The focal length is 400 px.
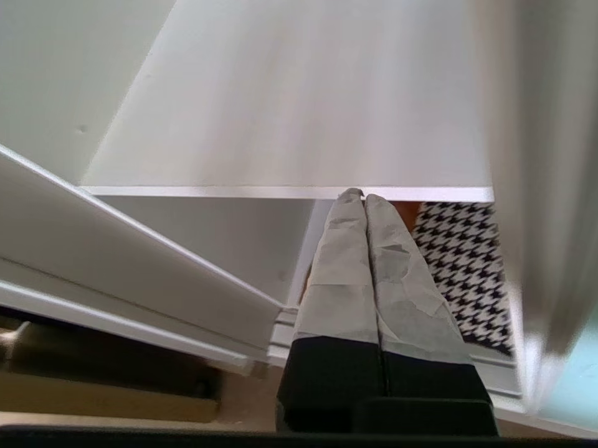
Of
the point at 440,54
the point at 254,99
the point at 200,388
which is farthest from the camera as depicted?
the point at 200,388

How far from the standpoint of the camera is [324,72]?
0.301 meters

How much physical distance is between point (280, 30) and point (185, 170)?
0.500 feet

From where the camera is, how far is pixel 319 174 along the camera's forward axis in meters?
0.255

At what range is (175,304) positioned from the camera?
59.3 centimetres

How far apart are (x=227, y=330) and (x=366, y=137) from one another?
0.518 metres

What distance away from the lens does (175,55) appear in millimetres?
452

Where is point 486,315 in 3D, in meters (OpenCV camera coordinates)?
(0.246, 0.120, 0.508)

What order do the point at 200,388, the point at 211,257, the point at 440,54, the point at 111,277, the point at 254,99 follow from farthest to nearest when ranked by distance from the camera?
the point at 200,388, the point at 211,257, the point at 111,277, the point at 254,99, the point at 440,54

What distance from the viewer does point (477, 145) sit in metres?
0.216

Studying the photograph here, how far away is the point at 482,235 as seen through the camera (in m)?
0.533

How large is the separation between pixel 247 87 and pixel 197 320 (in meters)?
0.404

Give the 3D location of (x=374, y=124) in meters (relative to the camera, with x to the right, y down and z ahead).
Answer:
(0.048, -0.063, 0.251)

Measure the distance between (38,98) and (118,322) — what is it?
27.5 centimetres

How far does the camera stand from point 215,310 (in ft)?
2.170

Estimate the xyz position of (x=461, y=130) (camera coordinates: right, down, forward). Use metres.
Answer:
(0.093, -0.054, 0.223)

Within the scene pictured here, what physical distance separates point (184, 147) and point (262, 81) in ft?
0.289

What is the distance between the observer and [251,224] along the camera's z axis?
2.290 ft

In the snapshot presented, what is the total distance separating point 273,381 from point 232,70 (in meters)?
0.650

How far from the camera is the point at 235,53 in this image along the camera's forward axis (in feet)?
1.236

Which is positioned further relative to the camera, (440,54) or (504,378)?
(504,378)

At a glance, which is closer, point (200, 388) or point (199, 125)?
point (199, 125)
